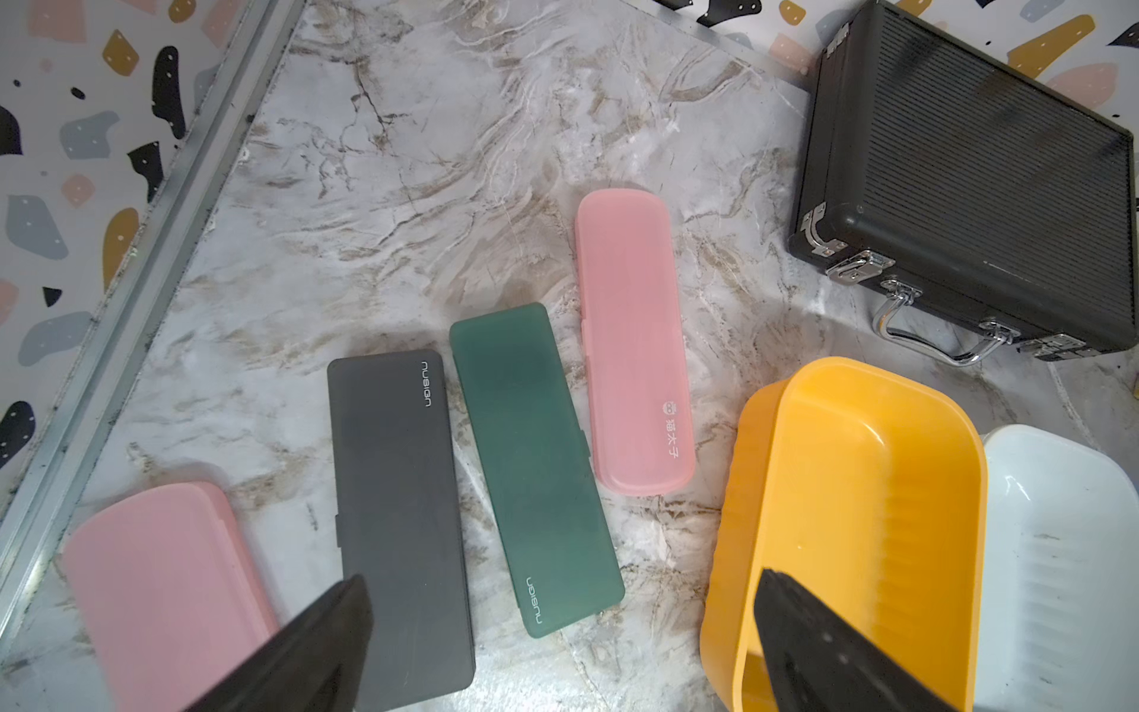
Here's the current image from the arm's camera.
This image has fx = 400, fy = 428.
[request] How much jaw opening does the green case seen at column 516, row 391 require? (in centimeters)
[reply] 7 cm
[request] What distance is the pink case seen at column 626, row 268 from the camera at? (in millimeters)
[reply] 301 mm
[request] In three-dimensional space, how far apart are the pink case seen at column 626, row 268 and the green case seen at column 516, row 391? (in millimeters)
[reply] 121 mm
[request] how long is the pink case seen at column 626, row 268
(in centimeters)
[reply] 22 cm
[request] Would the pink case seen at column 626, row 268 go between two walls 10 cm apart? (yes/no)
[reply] yes
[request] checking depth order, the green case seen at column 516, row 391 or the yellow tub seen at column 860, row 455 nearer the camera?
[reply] the green case
